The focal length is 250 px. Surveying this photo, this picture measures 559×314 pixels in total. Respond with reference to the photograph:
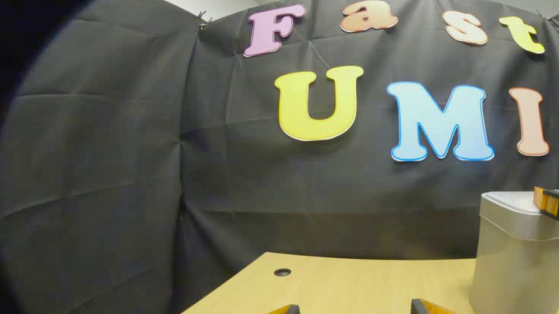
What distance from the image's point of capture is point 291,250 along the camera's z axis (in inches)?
34.15

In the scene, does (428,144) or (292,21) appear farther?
(292,21)

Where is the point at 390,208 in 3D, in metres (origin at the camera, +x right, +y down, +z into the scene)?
(0.370, 0.192, 0.733)

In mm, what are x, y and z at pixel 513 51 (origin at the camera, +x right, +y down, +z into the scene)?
(870, -592, 561)

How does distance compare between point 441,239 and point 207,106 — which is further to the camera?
point 207,106

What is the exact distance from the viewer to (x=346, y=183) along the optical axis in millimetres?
801

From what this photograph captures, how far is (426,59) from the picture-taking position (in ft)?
2.417

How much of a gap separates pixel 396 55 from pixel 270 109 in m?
0.542

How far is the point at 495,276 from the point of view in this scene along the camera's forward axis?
0.264 meters

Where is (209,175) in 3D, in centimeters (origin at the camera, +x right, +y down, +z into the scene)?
(-30.3, 7.6, 101.2)

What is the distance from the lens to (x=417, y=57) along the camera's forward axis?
751 millimetres

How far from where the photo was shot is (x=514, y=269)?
215 mm

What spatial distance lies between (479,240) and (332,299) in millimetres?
412

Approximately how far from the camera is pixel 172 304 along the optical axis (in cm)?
83.4

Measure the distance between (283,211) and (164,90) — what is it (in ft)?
2.722

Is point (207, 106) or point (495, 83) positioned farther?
point (207, 106)

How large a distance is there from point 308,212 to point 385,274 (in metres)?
0.367

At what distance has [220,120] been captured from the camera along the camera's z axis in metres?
1.022

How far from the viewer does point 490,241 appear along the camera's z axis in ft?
1.044

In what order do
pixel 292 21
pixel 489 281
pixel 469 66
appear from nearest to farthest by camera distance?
pixel 489 281 < pixel 469 66 < pixel 292 21

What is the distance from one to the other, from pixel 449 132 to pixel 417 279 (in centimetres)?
56.9

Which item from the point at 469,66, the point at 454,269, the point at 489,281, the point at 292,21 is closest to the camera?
the point at 489,281

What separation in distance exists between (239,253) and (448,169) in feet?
2.949
